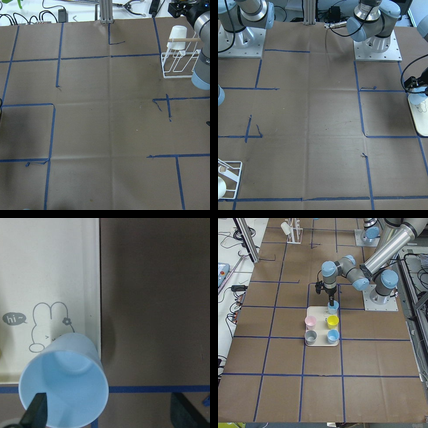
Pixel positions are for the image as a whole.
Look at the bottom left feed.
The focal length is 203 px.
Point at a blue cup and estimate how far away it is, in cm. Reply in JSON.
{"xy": [65, 386], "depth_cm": 23.3}
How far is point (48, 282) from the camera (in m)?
0.232
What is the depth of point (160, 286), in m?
0.234
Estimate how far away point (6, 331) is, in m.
0.247
